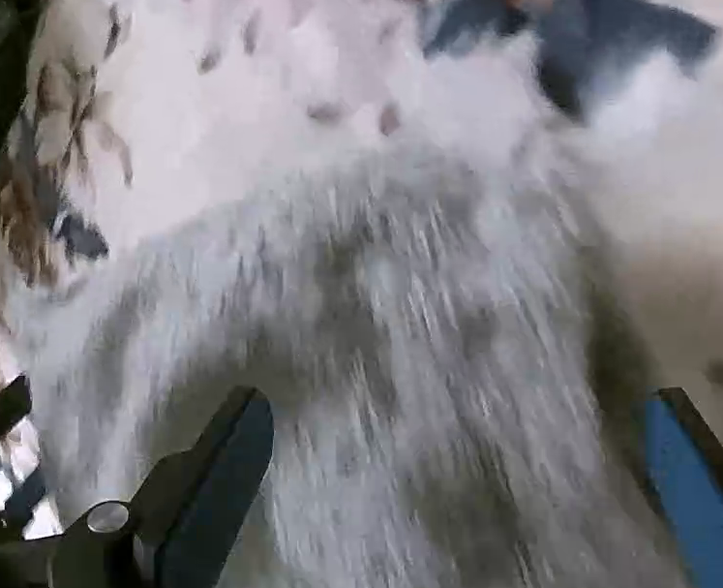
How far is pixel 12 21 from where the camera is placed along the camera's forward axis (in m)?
0.33

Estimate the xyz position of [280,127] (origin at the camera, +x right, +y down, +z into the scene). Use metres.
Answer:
(-0.029, -0.057, 0.200)

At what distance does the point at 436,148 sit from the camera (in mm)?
169

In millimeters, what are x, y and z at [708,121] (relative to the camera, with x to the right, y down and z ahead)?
(80, -39, 115)

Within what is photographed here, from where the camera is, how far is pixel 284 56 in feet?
0.64

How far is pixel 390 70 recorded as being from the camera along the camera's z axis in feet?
0.57

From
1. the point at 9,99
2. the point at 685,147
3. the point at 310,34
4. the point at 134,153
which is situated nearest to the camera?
the point at 685,147

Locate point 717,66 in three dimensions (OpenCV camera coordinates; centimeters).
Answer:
(8.2, -5.2, 11.2)

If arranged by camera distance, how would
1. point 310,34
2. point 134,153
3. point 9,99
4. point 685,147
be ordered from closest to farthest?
point 685,147 < point 310,34 < point 134,153 < point 9,99

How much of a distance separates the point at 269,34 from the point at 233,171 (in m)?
0.05

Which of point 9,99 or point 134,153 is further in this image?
point 9,99

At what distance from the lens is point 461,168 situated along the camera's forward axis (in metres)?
0.16

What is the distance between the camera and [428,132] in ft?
0.55

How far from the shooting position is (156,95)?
0.24m

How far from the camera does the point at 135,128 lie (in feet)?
0.82

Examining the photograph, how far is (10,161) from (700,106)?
390mm

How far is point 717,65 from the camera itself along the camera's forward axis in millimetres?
112

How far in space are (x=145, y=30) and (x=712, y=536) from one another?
0.894 ft

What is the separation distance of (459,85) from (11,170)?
1.050 feet

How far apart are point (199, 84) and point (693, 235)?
18.8 centimetres

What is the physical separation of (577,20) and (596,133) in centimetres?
3.2

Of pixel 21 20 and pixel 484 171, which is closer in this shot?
pixel 484 171
